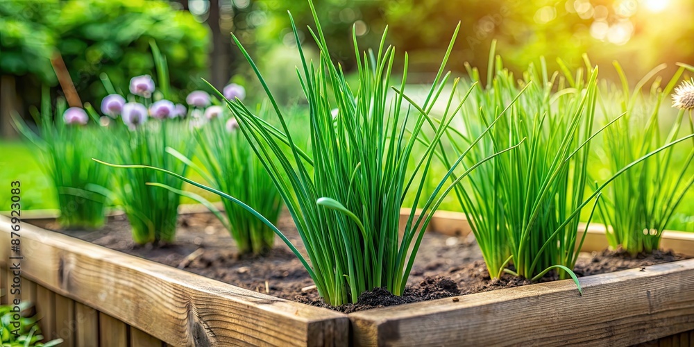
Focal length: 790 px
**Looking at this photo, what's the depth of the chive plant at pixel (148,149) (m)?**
1.45 metres

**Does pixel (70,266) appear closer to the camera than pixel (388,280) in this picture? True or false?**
false

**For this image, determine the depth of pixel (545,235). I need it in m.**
1.04 metres

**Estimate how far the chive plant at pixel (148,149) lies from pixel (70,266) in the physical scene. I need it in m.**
0.28 metres

